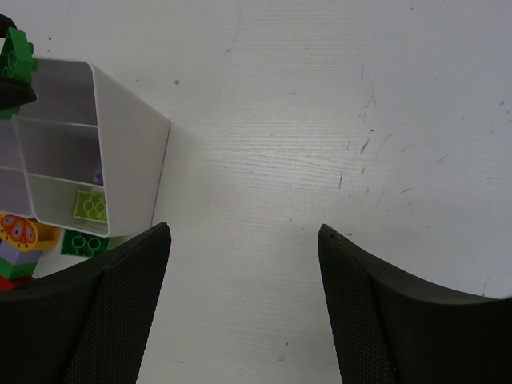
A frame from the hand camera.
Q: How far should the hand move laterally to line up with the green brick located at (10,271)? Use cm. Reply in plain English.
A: The lateral move that lines the hand up with the green brick located at (10,271) is 29.2 centimetres left.
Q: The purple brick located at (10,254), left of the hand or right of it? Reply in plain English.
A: To reach the purple brick located at (10,254), the hand has to go left.
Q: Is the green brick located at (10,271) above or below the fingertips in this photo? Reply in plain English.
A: The green brick located at (10,271) appears below the fingertips in the photo.
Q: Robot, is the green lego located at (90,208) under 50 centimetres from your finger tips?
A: yes
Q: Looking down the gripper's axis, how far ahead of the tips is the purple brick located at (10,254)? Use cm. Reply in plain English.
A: The purple brick located at (10,254) lies ahead of the gripper tips, along the gripper axis, by 10.0 centimetres.
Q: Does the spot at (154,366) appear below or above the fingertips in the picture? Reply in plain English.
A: The spot at (154,366) appears below the fingertips in the picture.
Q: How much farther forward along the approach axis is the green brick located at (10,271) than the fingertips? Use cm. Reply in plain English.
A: To be level with the green brick located at (10,271), the gripper must still advance 8.3 centimetres.
